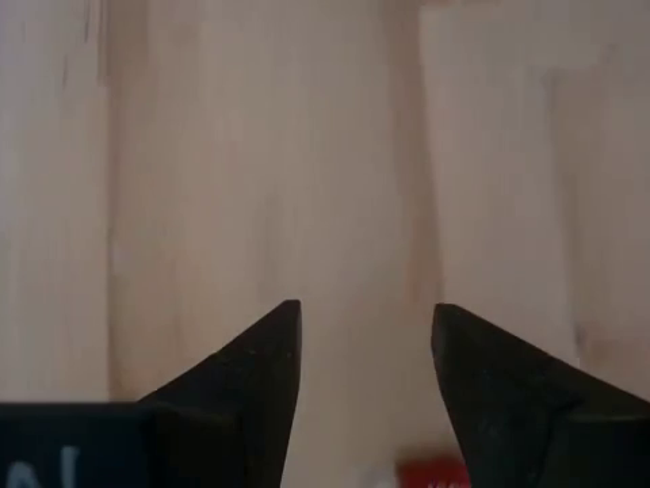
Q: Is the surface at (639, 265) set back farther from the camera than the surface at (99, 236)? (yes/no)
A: No
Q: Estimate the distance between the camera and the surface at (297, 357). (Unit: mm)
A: 96 mm
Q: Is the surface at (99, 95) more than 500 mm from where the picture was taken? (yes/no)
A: No
